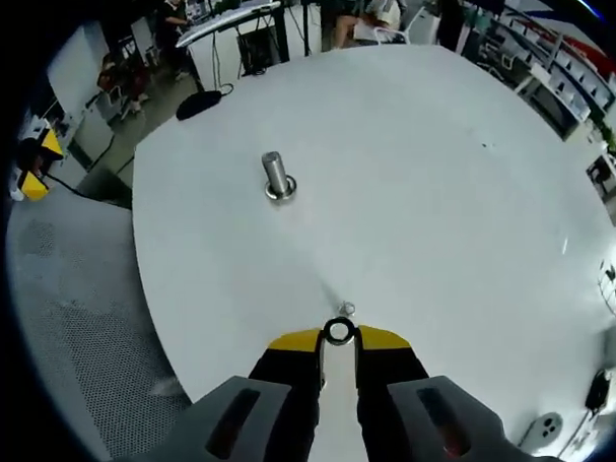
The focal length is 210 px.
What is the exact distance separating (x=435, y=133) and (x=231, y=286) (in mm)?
377

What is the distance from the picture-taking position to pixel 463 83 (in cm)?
37.6

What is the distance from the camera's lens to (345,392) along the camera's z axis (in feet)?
0.535

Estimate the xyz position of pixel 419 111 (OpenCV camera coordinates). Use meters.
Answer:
(0.201, -0.225, 0.313)

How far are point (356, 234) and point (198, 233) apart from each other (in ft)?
0.633

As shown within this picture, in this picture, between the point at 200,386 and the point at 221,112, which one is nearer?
the point at 200,386

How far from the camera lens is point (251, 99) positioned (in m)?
0.363

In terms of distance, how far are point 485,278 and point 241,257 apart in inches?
11.47

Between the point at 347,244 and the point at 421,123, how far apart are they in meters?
0.261

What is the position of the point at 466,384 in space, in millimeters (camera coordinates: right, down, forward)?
(171, 174, 143)

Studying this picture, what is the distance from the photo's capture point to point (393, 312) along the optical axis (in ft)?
0.626

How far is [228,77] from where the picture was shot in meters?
1.486

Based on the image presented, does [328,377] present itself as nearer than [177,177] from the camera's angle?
Yes

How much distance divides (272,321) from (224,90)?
1.611ft

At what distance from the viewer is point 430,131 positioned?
289 millimetres

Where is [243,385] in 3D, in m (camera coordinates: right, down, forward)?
(-0.024, 0.052, 0.057)

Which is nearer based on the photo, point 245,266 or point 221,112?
point 245,266

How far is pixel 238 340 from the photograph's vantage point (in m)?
0.193

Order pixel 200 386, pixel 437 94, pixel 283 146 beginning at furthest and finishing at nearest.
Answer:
1. pixel 437 94
2. pixel 283 146
3. pixel 200 386

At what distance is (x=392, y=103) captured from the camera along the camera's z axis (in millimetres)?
324

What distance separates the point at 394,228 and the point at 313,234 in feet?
0.298

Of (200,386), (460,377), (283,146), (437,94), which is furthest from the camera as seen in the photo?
(437,94)

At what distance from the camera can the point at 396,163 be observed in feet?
0.862
